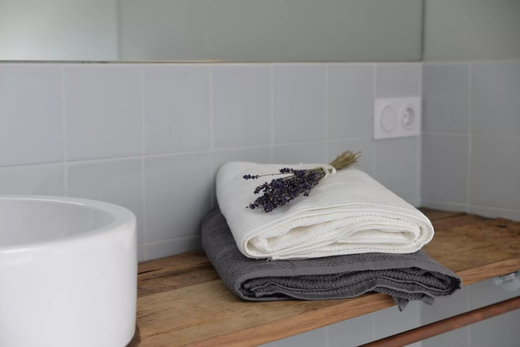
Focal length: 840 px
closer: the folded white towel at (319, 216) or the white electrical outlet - The folded white towel
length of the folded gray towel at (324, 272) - 0.37 metres
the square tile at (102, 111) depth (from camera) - 1.36 metres
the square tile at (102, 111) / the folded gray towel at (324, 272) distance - 0.45 metres
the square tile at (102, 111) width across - 0.15 metres
